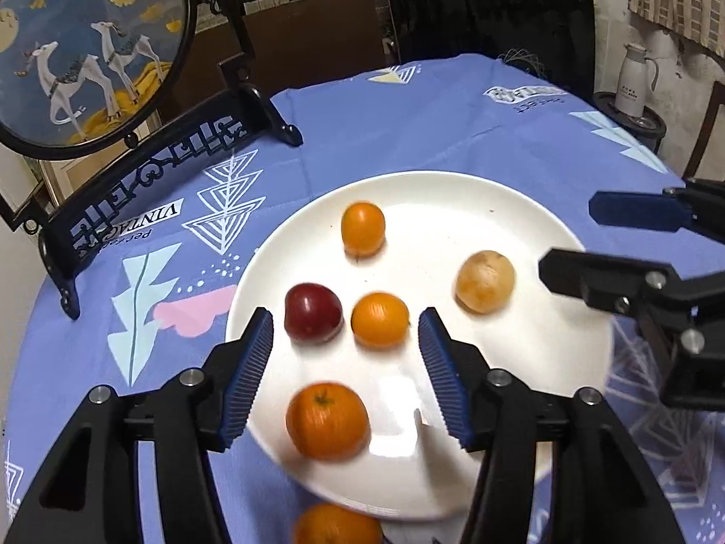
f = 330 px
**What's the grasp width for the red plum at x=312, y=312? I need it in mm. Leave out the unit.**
37

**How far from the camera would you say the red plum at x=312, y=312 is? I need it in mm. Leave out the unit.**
193

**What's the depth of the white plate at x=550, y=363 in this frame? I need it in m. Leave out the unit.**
0.166

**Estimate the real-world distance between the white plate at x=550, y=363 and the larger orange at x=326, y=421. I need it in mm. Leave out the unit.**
144

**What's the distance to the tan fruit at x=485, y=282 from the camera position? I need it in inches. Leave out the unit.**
7.5

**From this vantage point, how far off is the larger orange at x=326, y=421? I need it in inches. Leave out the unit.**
5.6

